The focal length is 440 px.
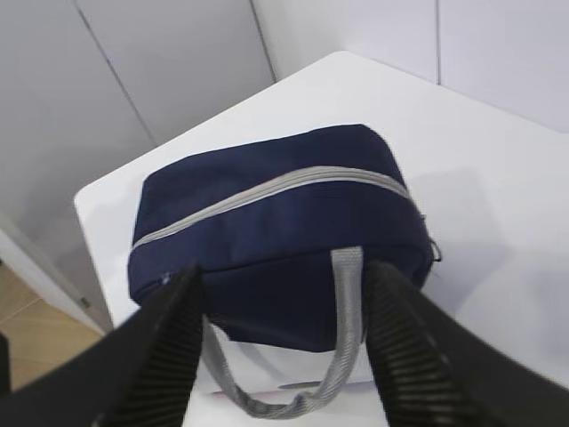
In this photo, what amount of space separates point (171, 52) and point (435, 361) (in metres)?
1.208

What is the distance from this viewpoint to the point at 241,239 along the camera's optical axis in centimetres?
30.0

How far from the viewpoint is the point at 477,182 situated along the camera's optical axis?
55.0cm

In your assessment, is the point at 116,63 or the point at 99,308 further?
the point at 99,308

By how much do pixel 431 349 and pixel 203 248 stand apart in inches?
9.53

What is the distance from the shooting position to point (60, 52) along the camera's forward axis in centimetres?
100.7

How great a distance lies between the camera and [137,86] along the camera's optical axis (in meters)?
1.156

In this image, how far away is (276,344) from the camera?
33.2 centimetres

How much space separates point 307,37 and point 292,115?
36.7 centimetres

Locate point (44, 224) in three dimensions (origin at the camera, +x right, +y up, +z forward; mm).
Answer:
(-645, -73, 1175)

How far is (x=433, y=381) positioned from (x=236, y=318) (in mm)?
250

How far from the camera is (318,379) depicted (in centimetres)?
35.9

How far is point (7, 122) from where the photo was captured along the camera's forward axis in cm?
101.0

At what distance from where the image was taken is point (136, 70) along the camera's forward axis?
1132 millimetres

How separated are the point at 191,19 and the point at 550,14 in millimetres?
884

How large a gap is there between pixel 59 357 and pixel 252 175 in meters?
1.461

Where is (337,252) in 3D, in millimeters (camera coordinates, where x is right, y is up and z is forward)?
(33, -35, 280)

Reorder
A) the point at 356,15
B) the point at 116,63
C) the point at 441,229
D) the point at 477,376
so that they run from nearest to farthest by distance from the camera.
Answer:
the point at 477,376 → the point at 441,229 → the point at 356,15 → the point at 116,63

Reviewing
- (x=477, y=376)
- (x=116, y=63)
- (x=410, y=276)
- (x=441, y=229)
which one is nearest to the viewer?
(x=477, y=376)

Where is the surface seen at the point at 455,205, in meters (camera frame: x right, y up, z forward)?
(0.205, -0.009, 0.531)

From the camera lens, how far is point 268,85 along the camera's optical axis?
1388 mm

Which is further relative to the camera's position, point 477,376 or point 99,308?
point 99,308

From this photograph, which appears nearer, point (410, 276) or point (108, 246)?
point (410, 276)
